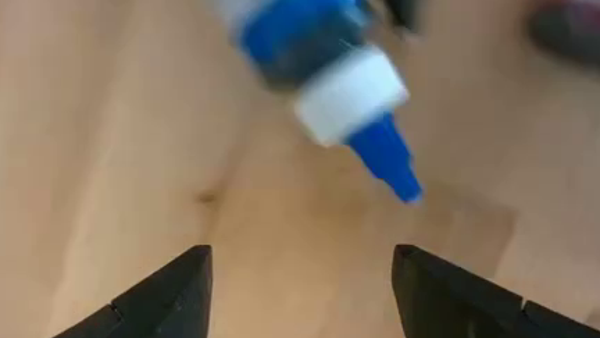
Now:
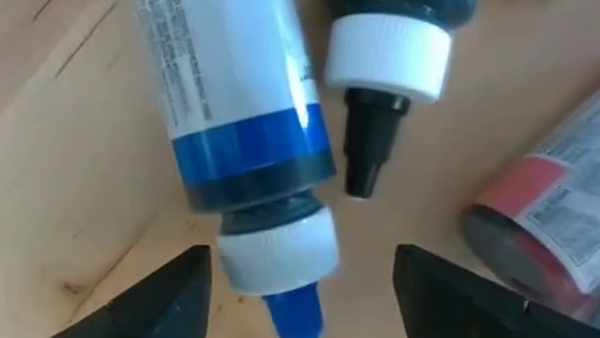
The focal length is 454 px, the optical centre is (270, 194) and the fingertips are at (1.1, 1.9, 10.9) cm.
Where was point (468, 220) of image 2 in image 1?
[536, 22]
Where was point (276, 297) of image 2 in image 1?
[358, 139]
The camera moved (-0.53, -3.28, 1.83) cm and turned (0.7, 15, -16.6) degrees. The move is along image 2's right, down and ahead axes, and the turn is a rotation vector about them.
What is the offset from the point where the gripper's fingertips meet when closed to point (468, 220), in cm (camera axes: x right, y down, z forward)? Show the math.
Match in image 1: (536, 22)
Lens distortion: small
Corrected for the turn = (536, 22) rotated by (-0.7, -15, 16.6) degrees = (427, 105)
Disparity in y = 105 - 220 = -115 px
Pixels from centre = 105 - 194 = -89 px
Depth = (focal length * move down - pixels from centre * move ahead) / disparity = (454 * (-3.28) - (-89) * 1.83) / (-115) = (-1489.12 - (-162.87)) / (-115) = -1326.25 / (-115) = 11.5 cm
Right of the camera = (x - centre x) * depth / focal length = (468 - 270) * 11.5 / 454 = 5.0 cm
Down from the camera = (y - centre y) * depth / focal length = (220 - 194) * 11.5 / 454 = 0.7 cm
From the fingertips = (right, down, depth) - fingertips = (5.0, 0.7, 11.5) - (1.1, 1.9, 10.9) = (3.9, -1.2, 0.6) cm
Between the fingers? maybe
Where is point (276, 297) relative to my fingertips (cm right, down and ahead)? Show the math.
Match in image 1: (358, 139)
Lens distortion: small
Corrected for the turn = (358, 139) rotated by (-0.7, -15, 16.6) degrees = (251, 155)
Disparity in y = 155 - 297 = -142 px
Pixels from centre = 155 - 194 = -39 px
Depth = (focal length * move down - pixels from centre * move ahead) / disparity = (454 * (-3.28) - (-39) * 1.83) / (-142) = (-1489.12 - (-71.37)) / (-142) = -1417.75 / (-142) = 10.0 cm
Right of the camera = (x - centre x) * depth / focal length = (276 - 270) * 10.0 / 454 = 0.1 cm
Down from the camera = (y - centre y) * depth / focal length = (297 - 194) * 10.0 / 454 = 2.3 cm
From the fingertips = (right, down, depth) - fingertips = (0.1, 2.3, 10.0) - (1.1, 1.9, 10.9) = (-1.0, 0.4, -0.9) cm
Between the fingers? yes
